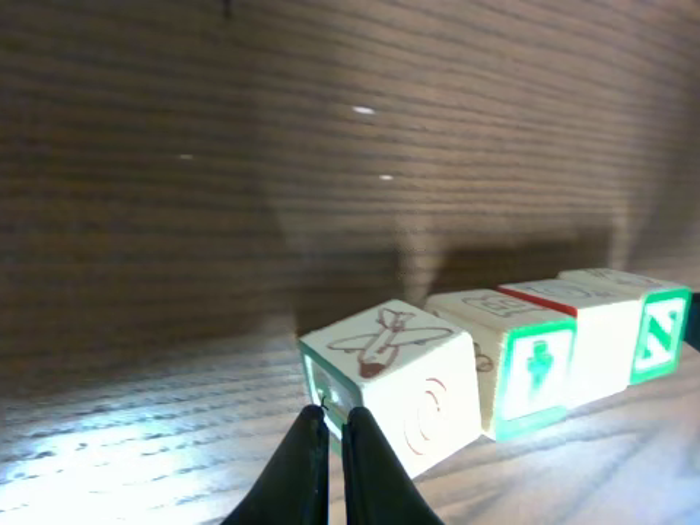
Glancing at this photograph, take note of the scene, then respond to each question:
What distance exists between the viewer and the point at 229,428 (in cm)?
11.4

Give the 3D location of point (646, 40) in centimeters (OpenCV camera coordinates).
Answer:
(10.7, -8.0, 17.2)

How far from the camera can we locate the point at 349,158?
11.7 cm

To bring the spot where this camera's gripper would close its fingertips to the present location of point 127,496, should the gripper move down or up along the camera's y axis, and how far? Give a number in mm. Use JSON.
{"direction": "down", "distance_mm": 19}

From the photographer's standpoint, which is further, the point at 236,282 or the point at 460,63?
the point at 460,63

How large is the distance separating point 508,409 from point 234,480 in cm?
7.1

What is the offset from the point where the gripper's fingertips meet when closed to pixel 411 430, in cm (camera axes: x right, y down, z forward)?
(1.7, 0.2, 0.7)

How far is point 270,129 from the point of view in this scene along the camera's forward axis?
10.5 centimetres

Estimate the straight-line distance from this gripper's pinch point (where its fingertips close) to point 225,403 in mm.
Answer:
31

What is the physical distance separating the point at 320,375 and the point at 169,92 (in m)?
0.069

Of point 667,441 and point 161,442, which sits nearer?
point 161,442

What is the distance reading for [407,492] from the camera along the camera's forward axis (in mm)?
62

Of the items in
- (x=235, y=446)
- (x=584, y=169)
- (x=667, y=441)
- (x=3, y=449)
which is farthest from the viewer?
(x=667, y=441)

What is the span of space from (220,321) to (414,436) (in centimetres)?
5.0

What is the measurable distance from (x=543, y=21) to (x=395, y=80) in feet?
0.192

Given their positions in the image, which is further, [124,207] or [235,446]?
[235,446]

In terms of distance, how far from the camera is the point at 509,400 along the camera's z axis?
119 mm

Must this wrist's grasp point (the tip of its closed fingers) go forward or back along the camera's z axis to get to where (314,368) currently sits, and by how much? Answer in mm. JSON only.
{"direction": "forward", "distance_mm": 18}

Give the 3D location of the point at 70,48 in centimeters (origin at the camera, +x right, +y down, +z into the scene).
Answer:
(-5.0, -3.8, 8.3)

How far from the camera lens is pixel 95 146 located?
8.8 cm

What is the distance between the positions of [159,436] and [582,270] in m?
0.153

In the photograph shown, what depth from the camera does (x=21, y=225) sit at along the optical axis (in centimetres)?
8.4

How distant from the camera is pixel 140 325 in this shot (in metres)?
0.098

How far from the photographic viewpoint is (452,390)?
0.107m

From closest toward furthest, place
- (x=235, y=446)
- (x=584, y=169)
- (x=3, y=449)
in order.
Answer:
(x=3, y=449) → (x=235, y=446) → (x=584, y=169)

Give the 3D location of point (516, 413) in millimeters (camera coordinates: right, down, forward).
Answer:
(42, 39, 121)
